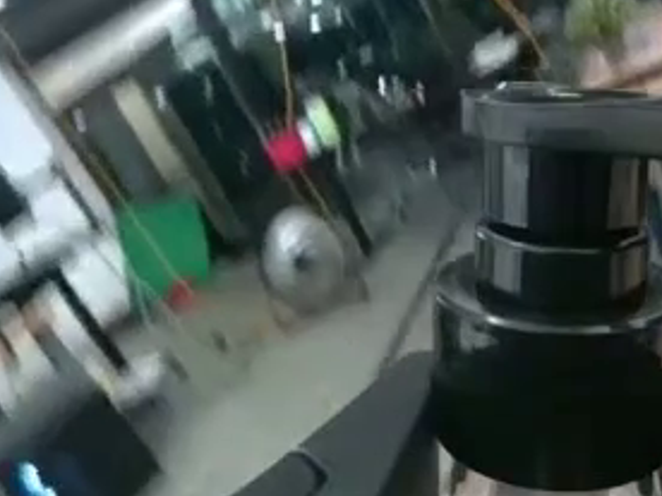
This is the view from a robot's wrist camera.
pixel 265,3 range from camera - 4.3 metres.
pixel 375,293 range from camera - 4.0 metres.
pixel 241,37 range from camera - 4.4 metres.
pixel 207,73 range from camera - 4.6 metres.
